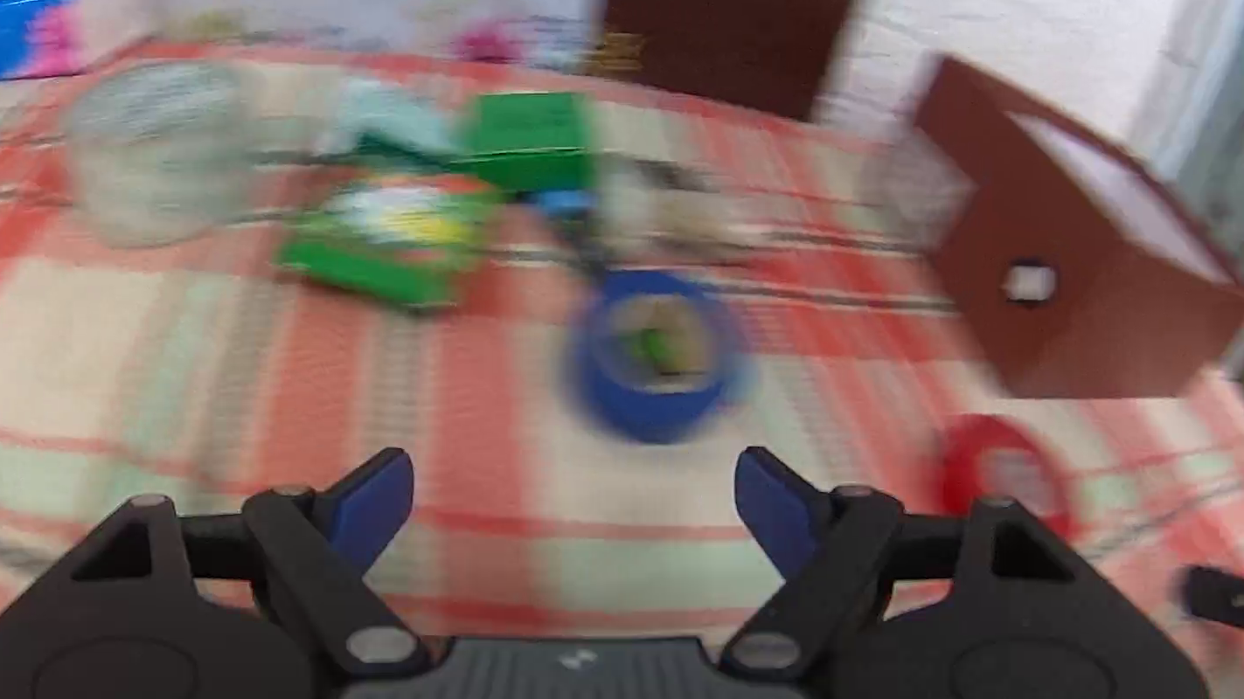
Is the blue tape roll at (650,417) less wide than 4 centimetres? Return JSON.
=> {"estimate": false}
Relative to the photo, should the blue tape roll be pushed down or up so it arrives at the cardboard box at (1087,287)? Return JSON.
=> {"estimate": "up"}
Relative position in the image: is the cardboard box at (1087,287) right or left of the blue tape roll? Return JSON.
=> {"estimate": "right"}
